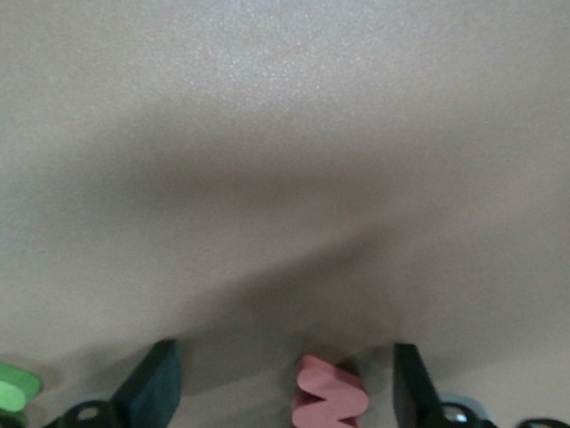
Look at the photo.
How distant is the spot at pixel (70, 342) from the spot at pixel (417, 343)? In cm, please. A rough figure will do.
11 cm.
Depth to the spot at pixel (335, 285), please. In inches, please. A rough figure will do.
6 in.
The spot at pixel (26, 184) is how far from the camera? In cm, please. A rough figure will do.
14 cm.
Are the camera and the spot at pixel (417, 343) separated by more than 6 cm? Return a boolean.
True
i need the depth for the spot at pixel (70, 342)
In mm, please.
153 mm.
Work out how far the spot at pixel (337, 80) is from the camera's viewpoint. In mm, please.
135 mm.
